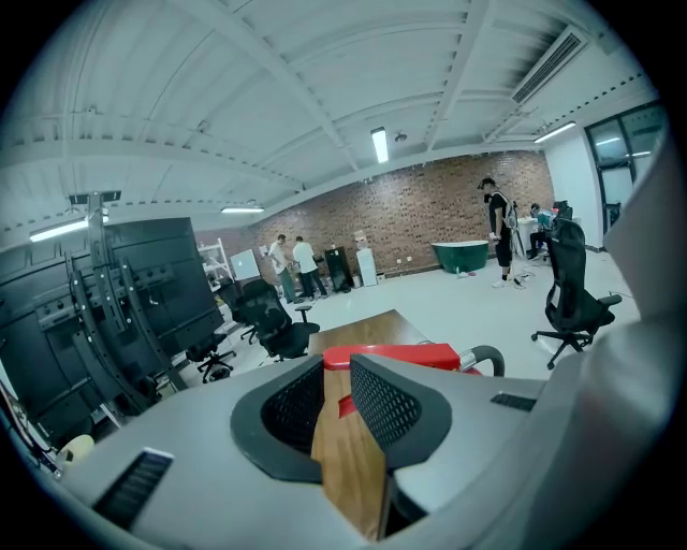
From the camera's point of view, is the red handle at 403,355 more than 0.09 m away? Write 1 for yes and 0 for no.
1
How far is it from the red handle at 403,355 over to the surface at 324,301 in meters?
3.57
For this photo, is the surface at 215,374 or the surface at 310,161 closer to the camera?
surface at 215,374
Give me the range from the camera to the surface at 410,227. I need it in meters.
3.50
